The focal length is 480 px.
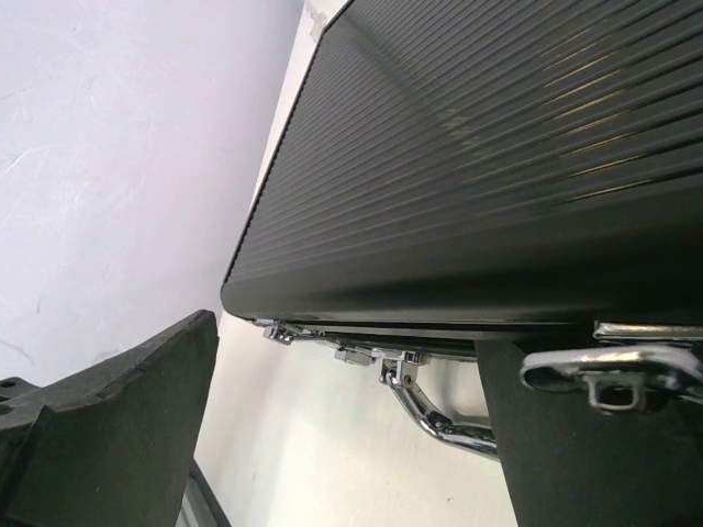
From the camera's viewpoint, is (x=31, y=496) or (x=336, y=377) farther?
(x=336, y=377)

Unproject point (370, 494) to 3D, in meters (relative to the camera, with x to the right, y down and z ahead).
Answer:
(0.010, 0.123, 0.251)

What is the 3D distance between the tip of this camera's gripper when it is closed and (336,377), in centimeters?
17.6

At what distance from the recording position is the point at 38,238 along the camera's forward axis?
1.877 ft

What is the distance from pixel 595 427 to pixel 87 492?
0.082m

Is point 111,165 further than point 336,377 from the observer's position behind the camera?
Yes

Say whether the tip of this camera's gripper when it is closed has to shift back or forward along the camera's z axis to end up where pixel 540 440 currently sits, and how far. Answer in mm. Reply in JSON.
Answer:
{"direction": "back", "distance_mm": 51}

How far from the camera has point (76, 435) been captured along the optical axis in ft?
0.231

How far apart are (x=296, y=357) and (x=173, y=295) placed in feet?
1.077

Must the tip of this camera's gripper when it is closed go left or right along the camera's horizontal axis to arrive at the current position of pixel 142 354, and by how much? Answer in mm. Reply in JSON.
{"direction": "left", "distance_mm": 44}

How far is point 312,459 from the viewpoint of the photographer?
313mm

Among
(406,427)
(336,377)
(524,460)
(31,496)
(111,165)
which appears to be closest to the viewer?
(31,496)

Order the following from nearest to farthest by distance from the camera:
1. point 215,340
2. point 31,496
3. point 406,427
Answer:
point 31,496 < point 215,340 < point 406,427

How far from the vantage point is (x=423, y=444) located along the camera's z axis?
0.226 meters

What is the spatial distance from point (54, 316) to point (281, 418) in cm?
37.7

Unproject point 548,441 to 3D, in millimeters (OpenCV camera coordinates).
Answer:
(40, 36, 96)

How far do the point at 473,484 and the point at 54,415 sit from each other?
0.170 metres

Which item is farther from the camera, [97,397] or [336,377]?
[336,377]

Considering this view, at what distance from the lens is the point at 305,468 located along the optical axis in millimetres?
317

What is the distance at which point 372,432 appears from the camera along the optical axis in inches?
10.37

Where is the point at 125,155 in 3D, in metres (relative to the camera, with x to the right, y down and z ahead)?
(-0.296, -0.142, 0.618)

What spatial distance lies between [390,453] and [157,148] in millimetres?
544

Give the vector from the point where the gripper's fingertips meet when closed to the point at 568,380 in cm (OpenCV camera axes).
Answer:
(4.1, 0.4, -6.4)

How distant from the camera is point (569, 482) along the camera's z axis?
0.284 feet

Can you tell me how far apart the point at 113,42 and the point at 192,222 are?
253 mm

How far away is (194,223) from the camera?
65.5cm

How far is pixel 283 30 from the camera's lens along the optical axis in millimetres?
722
